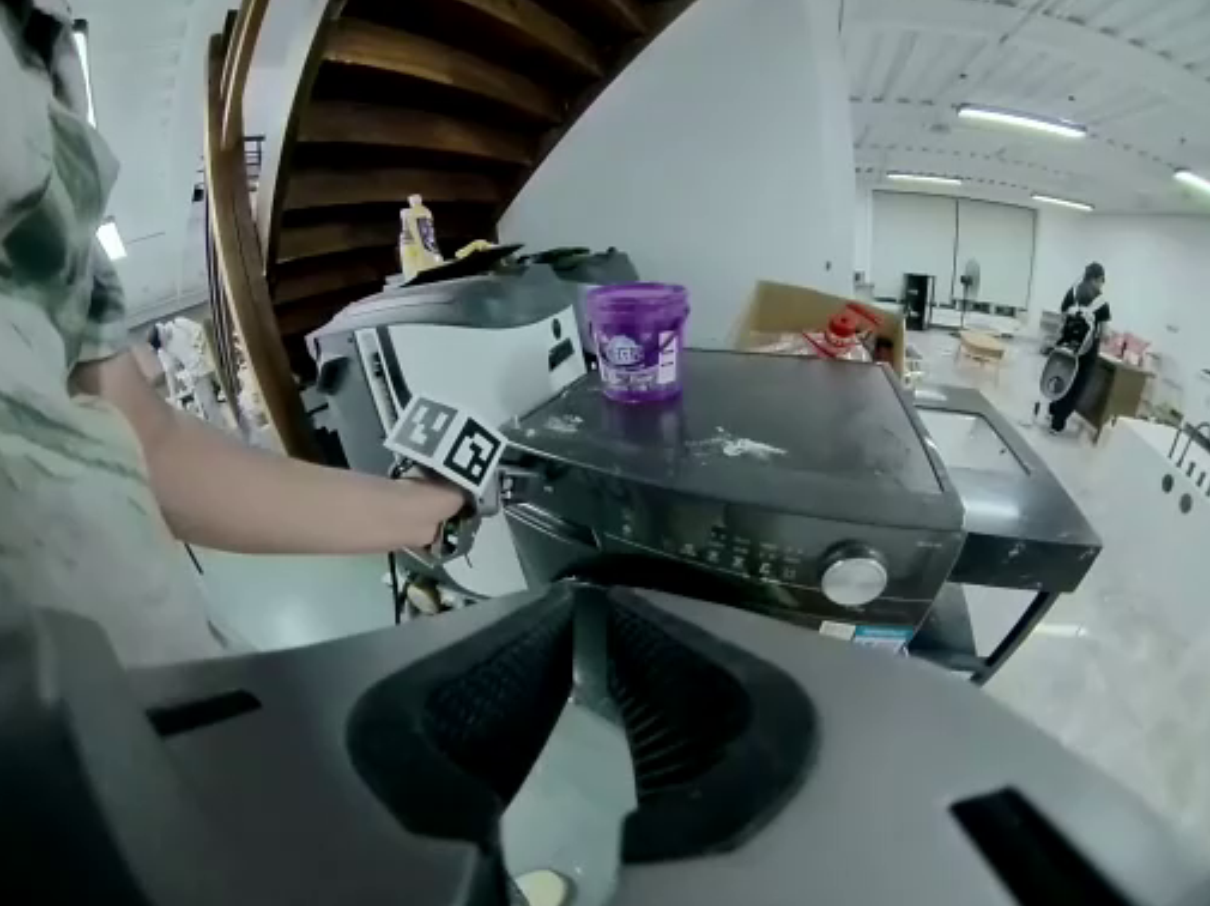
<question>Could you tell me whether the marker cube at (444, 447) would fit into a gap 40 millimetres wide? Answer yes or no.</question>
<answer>No.</answer>
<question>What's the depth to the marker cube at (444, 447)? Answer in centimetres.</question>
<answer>30.5 centimetres or so.</answer>
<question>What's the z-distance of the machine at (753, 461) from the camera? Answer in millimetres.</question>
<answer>I'd estimate 407 millimetres.</answer>
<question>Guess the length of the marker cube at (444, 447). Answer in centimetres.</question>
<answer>Around 10.0 centimetres, longest side.</answer>
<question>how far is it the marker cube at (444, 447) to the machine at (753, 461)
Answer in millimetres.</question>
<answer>Estimated: 339 millimetres.</answer>
